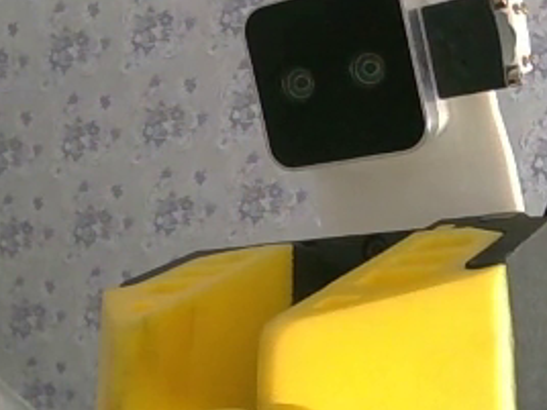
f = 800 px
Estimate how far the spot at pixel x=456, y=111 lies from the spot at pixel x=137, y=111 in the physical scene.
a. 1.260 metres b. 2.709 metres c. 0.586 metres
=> c.
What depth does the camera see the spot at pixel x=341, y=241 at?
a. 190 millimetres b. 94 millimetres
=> a.
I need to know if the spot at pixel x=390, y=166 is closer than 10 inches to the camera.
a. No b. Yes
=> b.
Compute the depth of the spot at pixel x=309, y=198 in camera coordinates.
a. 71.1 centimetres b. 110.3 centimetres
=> a.
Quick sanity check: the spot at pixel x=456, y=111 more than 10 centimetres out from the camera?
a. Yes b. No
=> a.
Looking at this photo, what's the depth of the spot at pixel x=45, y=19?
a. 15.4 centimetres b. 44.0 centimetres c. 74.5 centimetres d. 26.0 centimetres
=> c.
